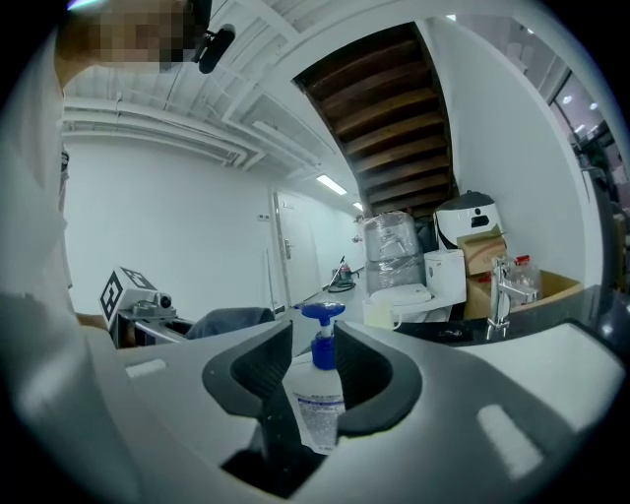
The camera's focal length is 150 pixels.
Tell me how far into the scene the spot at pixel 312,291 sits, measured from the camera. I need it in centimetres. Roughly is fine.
276
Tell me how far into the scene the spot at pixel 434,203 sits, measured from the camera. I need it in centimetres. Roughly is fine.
183
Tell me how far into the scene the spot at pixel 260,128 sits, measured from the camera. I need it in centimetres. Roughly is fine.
139
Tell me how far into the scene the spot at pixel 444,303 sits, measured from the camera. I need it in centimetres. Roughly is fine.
72
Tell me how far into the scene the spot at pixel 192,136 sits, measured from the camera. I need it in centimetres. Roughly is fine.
118
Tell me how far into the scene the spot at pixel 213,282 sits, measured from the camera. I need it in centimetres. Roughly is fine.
149
